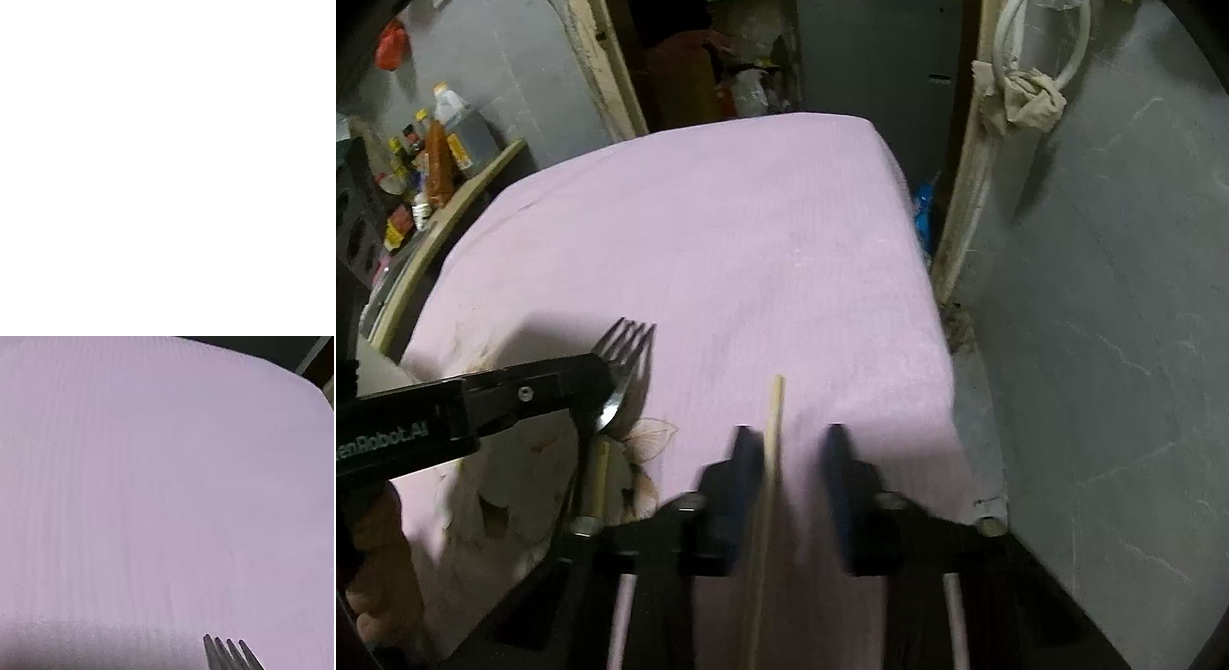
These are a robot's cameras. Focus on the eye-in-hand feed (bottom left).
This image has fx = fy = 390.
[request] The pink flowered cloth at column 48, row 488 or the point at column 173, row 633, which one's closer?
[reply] The point at column 173, row 633.
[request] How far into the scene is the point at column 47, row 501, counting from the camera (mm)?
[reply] ~153 millimeters.
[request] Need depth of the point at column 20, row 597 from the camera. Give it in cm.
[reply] ~12.5 centimeters.
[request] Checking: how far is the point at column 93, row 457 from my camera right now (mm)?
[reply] ~175 millimeters.
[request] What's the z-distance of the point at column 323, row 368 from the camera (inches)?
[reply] ~29.7 inches.
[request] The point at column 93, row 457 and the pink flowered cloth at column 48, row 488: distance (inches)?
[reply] ~1.1 inches.
